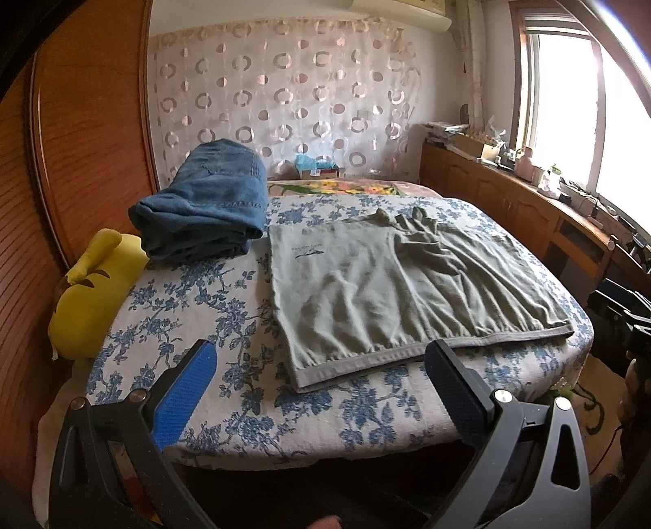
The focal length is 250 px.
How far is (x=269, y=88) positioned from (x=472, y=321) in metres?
1.98

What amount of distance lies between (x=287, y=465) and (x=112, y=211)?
36.69 inches

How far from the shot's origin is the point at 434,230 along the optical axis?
0.38 metres

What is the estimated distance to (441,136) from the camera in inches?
66.59

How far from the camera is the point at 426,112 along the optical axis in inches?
67.17

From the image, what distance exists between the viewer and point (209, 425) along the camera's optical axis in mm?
145

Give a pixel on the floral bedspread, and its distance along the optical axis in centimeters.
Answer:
(195, 309), 23.9 centimeters

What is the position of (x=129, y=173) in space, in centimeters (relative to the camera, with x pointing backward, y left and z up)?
(-71.4, 73.3, 38.5)

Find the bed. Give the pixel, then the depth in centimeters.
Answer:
(285, 431), 14.8 centimeters

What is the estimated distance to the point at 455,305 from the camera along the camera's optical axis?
24.2cm

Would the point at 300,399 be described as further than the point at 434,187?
No

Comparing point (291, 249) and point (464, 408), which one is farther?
point (291, 249)

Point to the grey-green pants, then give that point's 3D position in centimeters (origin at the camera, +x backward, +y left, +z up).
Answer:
(391,285), at (-26.6, -7.9, -1.3)

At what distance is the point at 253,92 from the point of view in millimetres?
1484

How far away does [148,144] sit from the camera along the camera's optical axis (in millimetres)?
804

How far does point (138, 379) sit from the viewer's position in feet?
0.54

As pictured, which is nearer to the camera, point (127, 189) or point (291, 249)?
point (291, 249)

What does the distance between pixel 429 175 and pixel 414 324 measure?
2.11 meters

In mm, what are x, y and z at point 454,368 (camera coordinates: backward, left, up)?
(-81, -52, -36)

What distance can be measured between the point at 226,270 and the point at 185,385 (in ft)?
0.75

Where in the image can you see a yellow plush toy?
[94, 285]
